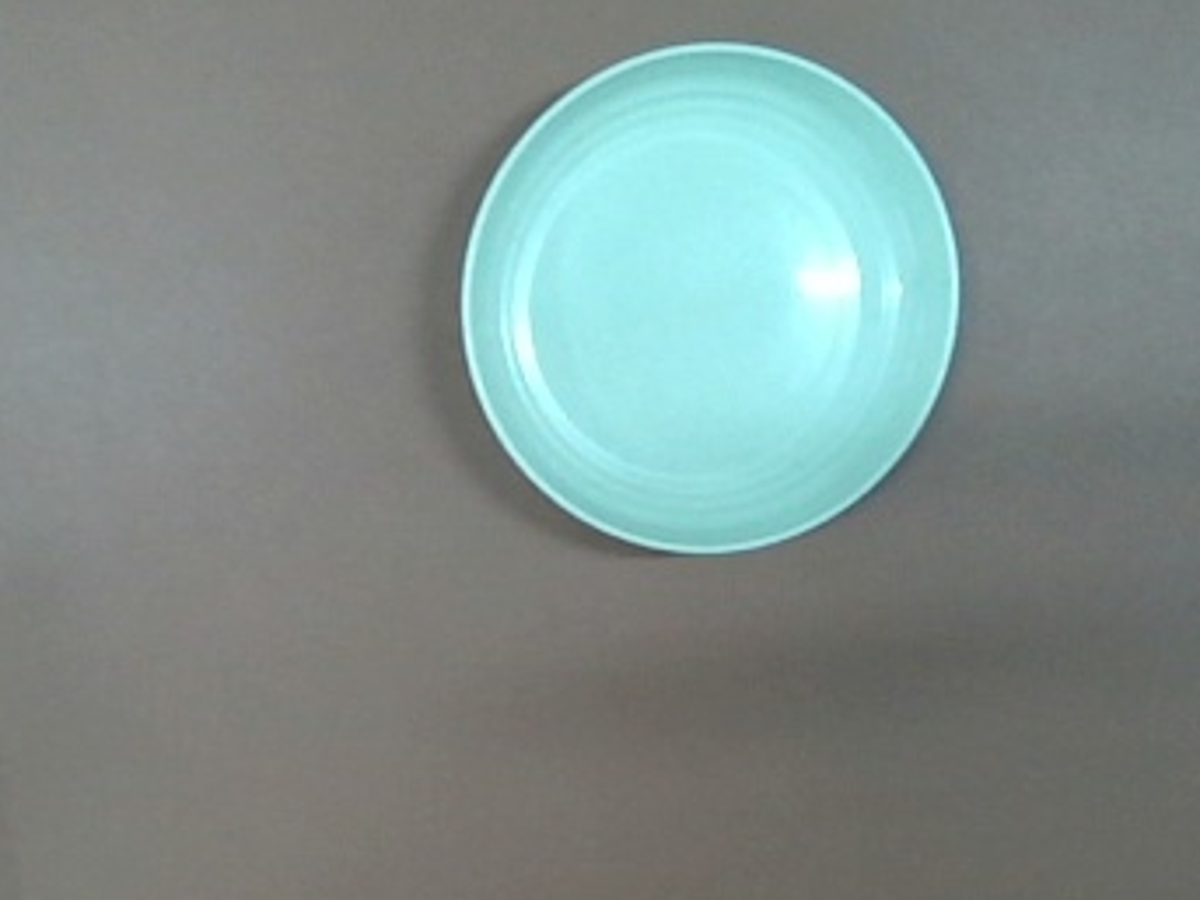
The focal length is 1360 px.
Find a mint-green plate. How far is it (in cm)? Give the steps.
Position in the image: (711, 253)
Opposite edges: (710, 43), (710, 551)
Apparent size = 551 − 43 = 508 px
Actual size ≈ 19.9 cm
Distance from the camera = focal length × actual size ÷ apparent size = 1360 × 19.9 ÷ 508 = 53.3 cm
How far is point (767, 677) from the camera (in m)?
0.59
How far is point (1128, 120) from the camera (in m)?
0.55
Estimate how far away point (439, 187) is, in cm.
55.3
